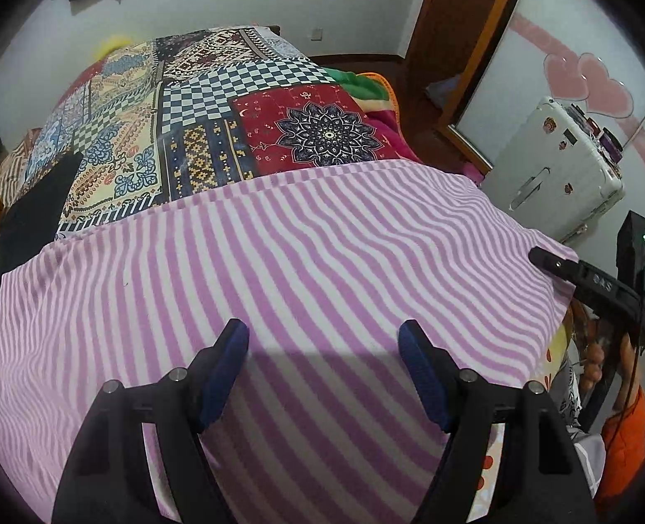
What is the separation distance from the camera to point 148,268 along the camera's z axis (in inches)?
5.57

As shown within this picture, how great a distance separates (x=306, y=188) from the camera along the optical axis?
0.21 metres

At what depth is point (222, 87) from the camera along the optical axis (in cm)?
26.9

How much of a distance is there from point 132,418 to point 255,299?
0.312 ft

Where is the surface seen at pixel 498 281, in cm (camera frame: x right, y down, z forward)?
(14.2, 1.6, 17.0)

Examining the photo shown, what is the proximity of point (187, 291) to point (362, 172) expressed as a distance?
18.1cm

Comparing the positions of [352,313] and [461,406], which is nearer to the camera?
[461,406]

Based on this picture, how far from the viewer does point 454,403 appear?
2.49 inches

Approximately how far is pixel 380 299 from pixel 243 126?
22.4 cm

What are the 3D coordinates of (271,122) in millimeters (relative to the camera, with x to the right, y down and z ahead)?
(-56, -154, 248)

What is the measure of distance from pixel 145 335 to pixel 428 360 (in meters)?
0.14

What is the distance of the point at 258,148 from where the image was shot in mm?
233

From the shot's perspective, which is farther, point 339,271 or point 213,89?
point 213,89

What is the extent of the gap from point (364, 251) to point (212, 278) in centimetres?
10.1

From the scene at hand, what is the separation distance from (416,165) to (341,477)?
281mm

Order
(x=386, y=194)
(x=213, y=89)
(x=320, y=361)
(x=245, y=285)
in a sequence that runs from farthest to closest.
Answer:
(x=213, y=89) → (x=386, y=194) → (x=245, y=285) → (x=320, y=361)

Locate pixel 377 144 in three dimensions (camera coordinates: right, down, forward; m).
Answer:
(0.063, -0.134, 0.265)

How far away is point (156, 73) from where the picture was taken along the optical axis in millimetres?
296

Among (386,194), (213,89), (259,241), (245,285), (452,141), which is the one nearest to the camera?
(245,285)

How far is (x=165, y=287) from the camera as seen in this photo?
135 millimetres

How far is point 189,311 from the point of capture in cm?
12.8

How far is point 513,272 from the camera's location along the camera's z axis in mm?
177

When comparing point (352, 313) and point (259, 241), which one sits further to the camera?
point (259, 241)
